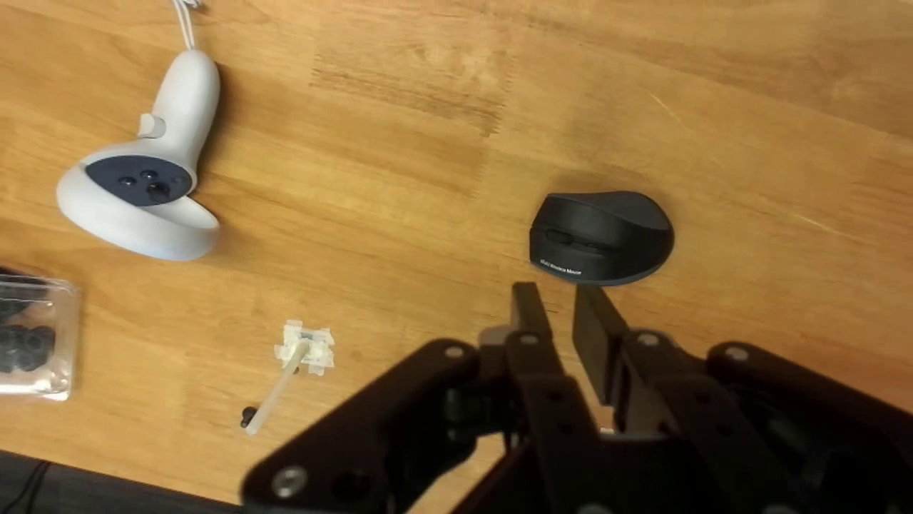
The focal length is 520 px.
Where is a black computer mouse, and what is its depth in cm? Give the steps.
Position in the image: (606, 232)
Edges: (530, 242), (675, 236)
Size in the image = √((675 − 530)² + (242 − 236)²) = 145 px
Physical size ≈ 9.9 cm
Distance from the camera = focal length × physical size / size in the image = 520 × 9.9 / 145 = 35.5 cm
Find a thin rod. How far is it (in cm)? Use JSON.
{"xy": [278, 389], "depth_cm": 38.3}
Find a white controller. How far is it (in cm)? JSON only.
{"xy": [160, 150], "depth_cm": 35.0}
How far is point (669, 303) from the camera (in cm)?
41.0
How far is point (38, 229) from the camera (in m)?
0.411
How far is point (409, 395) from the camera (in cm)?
10.4
